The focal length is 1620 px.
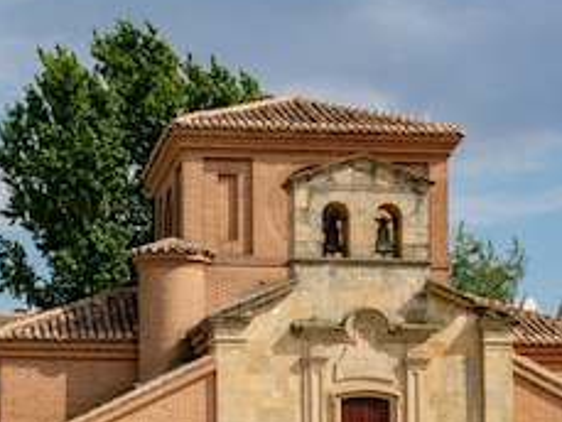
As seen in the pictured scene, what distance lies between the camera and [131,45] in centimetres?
5326

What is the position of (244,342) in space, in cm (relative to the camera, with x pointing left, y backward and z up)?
(71, -3151, -255)

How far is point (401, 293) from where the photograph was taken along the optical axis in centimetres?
3245

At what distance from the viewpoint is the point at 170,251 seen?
3441cm

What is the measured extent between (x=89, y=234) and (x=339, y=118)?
14504 millimetres

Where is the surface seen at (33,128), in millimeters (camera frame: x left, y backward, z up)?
(7781, -51543, 2572)

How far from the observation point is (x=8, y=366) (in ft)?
113

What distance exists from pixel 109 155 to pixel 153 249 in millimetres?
16902

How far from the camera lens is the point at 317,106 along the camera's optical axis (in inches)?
1525

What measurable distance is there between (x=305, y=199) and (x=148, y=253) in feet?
12.8

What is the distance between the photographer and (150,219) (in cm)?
5095

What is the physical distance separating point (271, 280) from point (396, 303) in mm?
5037

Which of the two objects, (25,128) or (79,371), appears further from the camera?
(25,128)

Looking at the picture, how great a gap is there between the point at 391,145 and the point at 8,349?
32.6 feet

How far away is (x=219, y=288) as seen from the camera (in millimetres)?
36552

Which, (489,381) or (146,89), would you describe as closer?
(489,381)

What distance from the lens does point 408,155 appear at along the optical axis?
37747 millimetres

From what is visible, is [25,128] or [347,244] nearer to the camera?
[347,244]

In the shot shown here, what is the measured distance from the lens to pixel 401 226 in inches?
1296

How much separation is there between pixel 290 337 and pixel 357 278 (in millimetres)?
1803

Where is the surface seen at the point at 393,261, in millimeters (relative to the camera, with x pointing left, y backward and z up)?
(-2271, -32544, -1011)
